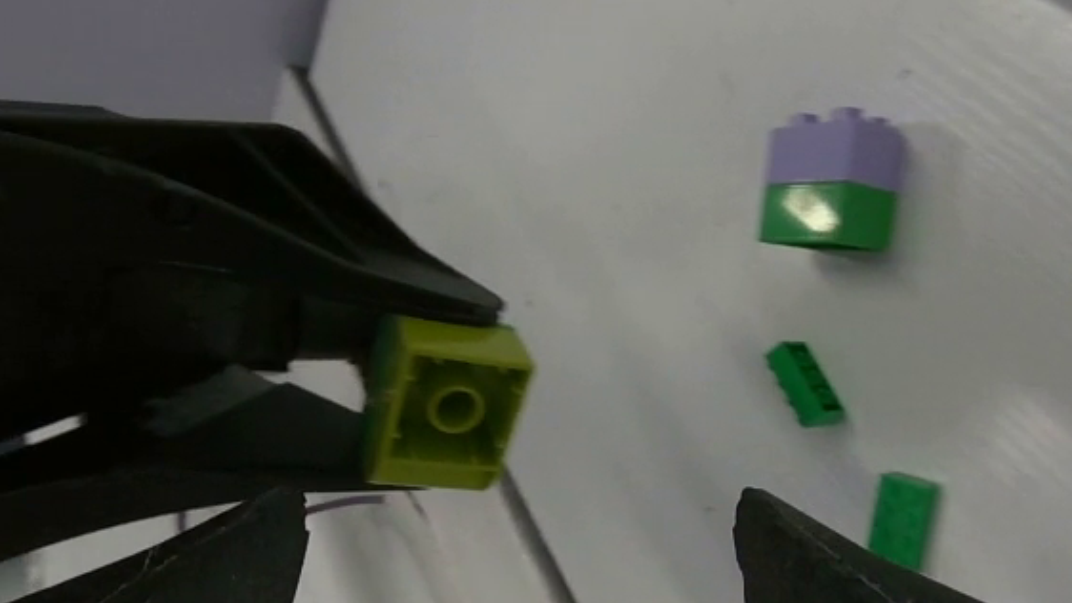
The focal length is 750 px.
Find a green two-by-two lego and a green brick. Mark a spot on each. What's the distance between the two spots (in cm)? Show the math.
Green two-by-two lego: pixel (811, 397), depth ≈ 26.6 cm
Green brick: pixel (447, 384), depth ≈ 17.8 cm
Difference across the image ≈ 11.8 cm
Depth difference = 26.6 − 17.8 = 8.8 cm
Total distance = √(difference across the image² + depth difference²) = √(11.8² + 8.8²) = 14.7 cm
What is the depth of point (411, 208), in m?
0.532
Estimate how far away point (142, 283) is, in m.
0.184
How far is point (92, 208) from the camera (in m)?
0.141
